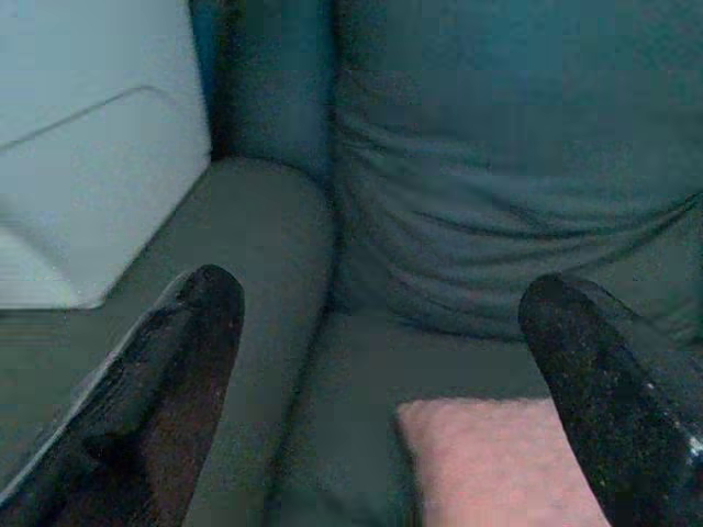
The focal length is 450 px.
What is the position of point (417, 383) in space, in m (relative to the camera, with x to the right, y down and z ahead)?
(0.065, 0.125, 0.462)

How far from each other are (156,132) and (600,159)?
457 mm

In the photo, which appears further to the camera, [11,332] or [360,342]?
[360,342]

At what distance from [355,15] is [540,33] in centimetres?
19.6

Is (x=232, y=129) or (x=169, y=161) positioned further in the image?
(x=232, y=129)

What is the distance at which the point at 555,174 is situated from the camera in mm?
490

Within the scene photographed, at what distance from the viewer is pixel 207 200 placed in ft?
1.530

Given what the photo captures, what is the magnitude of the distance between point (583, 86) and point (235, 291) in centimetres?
47.8

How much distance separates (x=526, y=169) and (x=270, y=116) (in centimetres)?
31.4

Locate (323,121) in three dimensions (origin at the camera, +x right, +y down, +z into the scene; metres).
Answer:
(-0.040, -0.175, 0.548)

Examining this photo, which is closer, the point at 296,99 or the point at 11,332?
the point at 11,332

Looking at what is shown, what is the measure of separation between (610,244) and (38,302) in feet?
1.832

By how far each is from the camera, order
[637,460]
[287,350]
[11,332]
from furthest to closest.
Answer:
[287,350] → [11,332] → [637,460]

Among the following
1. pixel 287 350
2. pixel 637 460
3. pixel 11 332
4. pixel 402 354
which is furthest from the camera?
pixel 402 354

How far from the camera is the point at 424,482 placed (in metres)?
0.342

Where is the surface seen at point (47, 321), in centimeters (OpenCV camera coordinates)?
(-21.1, 4.0, 30.2)

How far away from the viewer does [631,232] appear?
0.519 m

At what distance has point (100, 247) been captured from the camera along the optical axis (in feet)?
1.036

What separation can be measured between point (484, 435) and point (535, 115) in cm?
32.6

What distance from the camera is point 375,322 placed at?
546 millimetres

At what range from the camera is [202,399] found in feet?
0.246

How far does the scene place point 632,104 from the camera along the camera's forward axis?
0.460 metres

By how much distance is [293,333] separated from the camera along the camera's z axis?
414 mm
